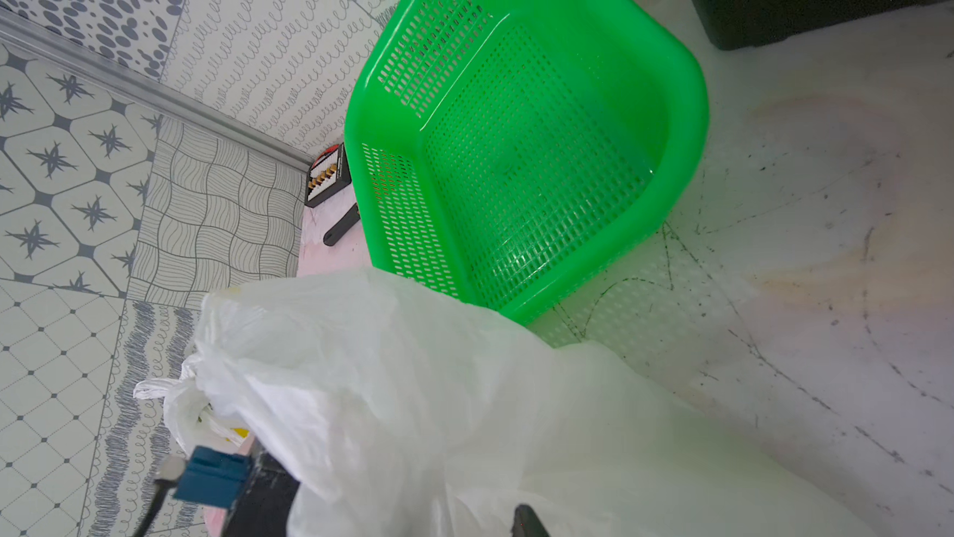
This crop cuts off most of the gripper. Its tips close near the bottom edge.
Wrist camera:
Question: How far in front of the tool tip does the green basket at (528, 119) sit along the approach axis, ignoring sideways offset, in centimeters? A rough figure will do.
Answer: 35 cm

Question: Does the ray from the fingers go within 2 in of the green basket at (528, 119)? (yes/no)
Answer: no

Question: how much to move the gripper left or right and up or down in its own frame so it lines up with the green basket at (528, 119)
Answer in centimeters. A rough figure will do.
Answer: 8 cm right, 9 cm up

